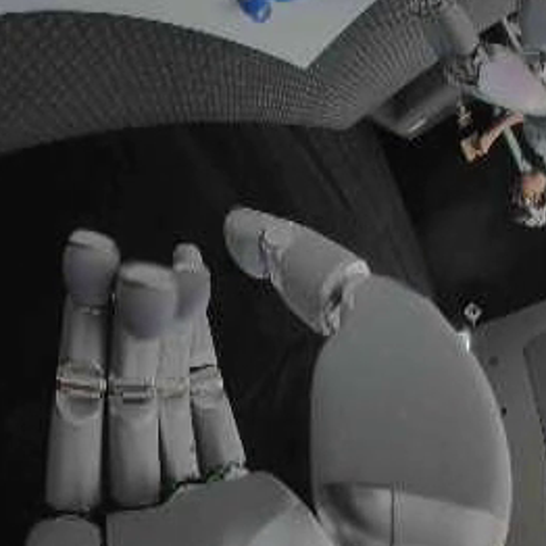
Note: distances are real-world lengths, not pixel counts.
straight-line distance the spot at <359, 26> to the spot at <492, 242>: 3674 mm
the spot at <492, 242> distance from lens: 2902 mm
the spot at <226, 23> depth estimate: 196 mm
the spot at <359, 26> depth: 301 mm
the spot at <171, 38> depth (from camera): 183 mm
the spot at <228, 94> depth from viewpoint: 299 mm
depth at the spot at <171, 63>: 206 mm
